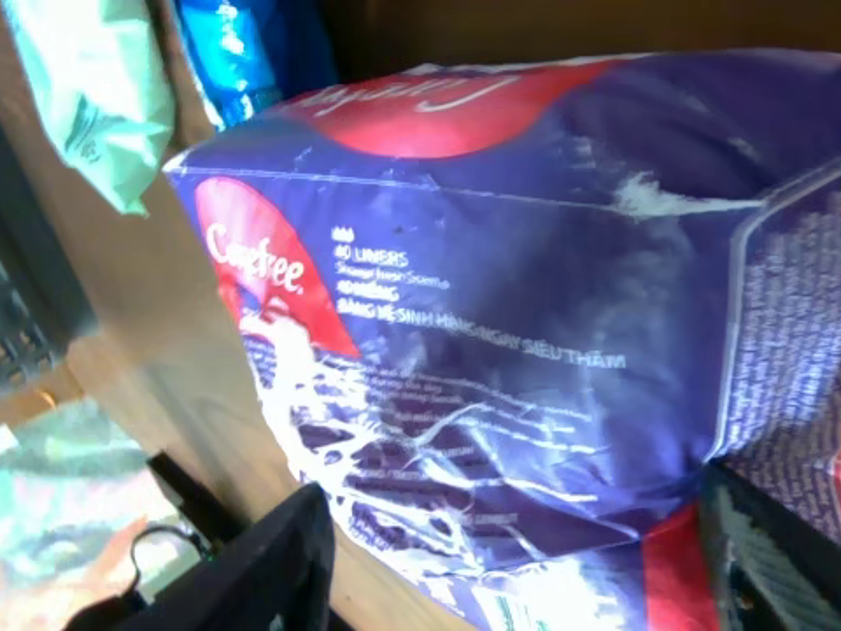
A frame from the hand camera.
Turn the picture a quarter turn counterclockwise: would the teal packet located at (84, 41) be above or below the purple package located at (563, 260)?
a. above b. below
b.
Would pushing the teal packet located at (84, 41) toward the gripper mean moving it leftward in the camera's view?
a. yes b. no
b.
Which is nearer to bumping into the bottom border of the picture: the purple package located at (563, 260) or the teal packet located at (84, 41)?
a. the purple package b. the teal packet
a.
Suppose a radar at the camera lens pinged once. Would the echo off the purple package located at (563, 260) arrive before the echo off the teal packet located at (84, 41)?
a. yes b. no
a.
